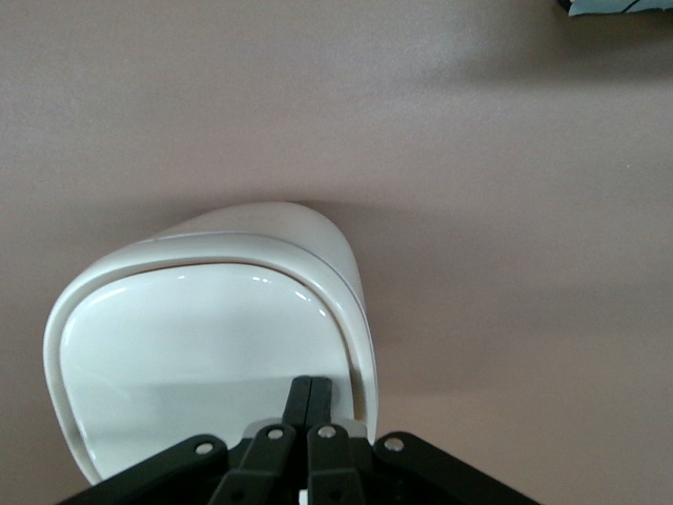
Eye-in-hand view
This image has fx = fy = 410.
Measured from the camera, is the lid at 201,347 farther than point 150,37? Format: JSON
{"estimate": false}
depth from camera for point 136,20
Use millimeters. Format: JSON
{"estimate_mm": 248}
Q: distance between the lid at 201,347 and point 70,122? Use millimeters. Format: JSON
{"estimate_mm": 210}
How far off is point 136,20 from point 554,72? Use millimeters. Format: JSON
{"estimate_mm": 262}
